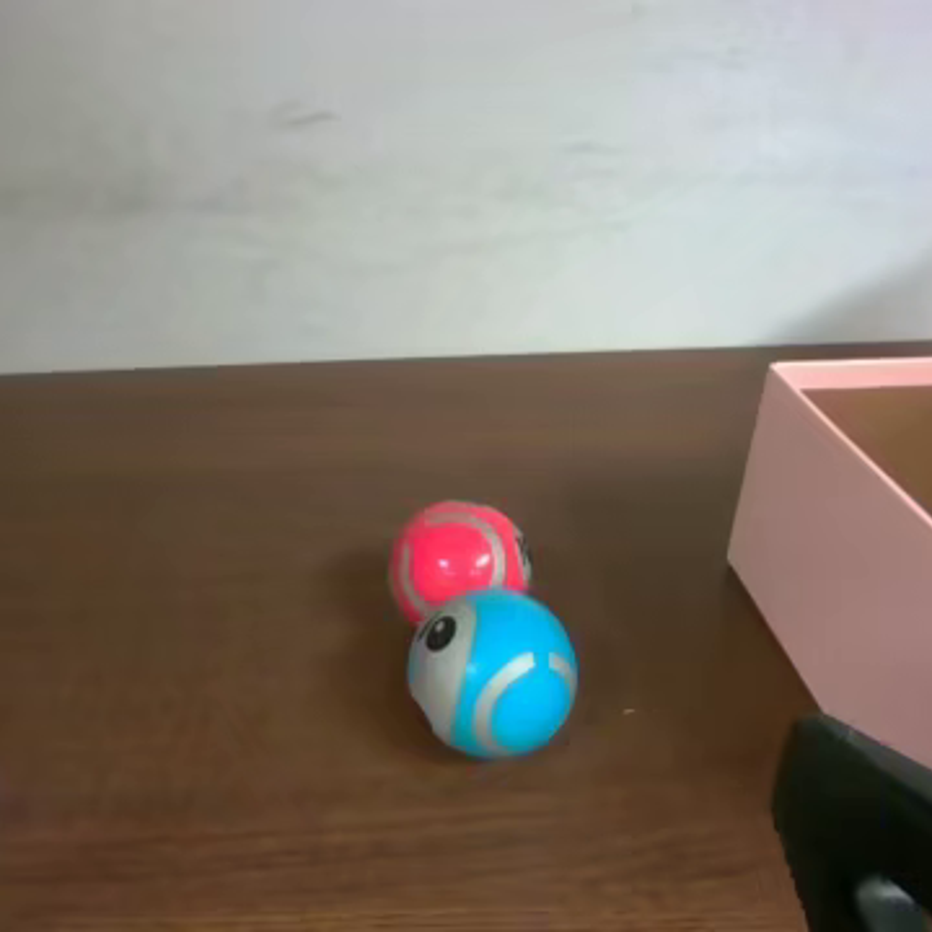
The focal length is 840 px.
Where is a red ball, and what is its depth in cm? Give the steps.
Position in the image: (462, 544)
Edge pixels: (390, 575), (521, 535)
Size in pixels = sqrt((521 - 390)**2 + (575 - 535)**2) = 137 px
True size ~ 5.6 cm
Depth = focal length * true size / size in pixels = 840 * 5.6 / 137 = 34.3 cm
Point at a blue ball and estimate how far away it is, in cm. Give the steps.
Position in the image: (490, 664)
Edge pixels: (410, 674), (576, 674)
Size in pixels = 576 - 410 = 166 px
True size ~ 5.6 cm
Depth = focal length * true size / size in pixels = 840 * 5.6 / 166 = 28.3 cm
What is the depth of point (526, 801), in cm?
28.8
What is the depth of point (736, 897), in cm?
25.5
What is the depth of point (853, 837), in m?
0.081
